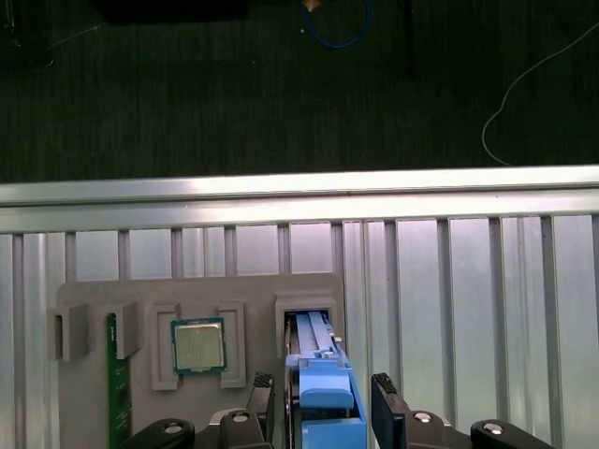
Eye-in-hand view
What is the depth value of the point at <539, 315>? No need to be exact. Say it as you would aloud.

Two hundred seventy-seven millimetres.

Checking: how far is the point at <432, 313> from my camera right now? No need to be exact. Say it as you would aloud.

Two hundred seventy-six millimetres.

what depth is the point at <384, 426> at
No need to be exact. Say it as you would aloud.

One hundred twenty-three millimetres.

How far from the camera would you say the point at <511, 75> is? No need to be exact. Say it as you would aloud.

One thousand one hundred one millimetres.

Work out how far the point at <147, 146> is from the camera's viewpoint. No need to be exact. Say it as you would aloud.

One thousand sixty-three millimetres.

